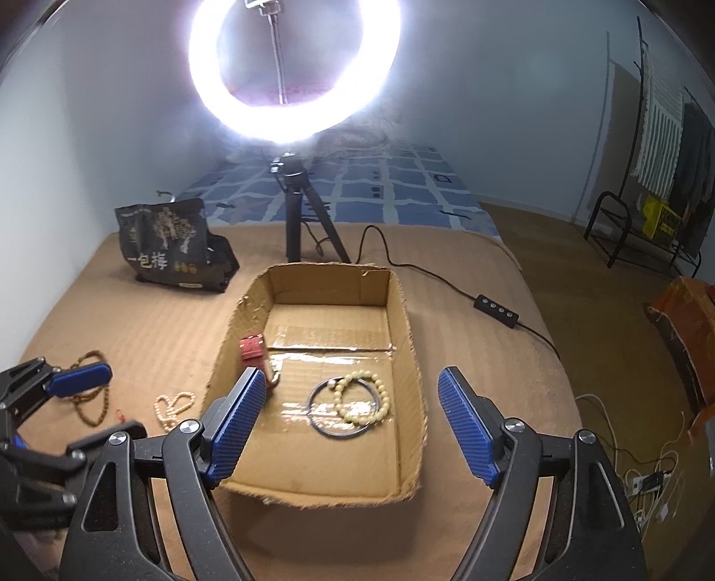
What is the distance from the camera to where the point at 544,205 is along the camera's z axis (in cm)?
143.6

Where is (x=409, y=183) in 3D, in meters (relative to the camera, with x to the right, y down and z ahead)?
(0.176, -0.349, 0.784)

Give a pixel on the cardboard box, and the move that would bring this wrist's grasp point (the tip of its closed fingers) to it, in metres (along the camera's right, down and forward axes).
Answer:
[400, 313], offset (0.050, -0.019, 0.160)

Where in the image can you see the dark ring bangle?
[343,410]

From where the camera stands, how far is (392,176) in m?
0.832

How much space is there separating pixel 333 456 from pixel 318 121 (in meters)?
0.332

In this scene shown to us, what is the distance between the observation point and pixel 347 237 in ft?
1.664

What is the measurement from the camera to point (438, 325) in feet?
1.121

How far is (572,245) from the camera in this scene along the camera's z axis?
47.89 inches

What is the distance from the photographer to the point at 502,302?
1.241 ft

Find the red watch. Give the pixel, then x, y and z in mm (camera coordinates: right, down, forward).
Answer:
(255, 353), at (-88, 51, 237)

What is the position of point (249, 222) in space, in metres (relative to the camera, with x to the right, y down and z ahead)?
(-0.231, -0.169, 0.575)

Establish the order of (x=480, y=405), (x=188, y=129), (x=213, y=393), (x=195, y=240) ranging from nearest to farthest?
(x=480, y=405)
(x=213, y=393)
(x=195, y=240)
(x=188, y=129)

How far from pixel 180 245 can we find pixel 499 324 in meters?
0.477

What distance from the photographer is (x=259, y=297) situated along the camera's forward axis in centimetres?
32.6

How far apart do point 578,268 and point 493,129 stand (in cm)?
89.2

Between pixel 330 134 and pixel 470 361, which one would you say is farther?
pixel 330 134

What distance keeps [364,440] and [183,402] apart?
203 mm

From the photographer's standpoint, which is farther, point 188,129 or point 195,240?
point 188,129

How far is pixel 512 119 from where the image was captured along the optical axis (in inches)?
44.25

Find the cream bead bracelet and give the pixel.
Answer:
(363, 399)
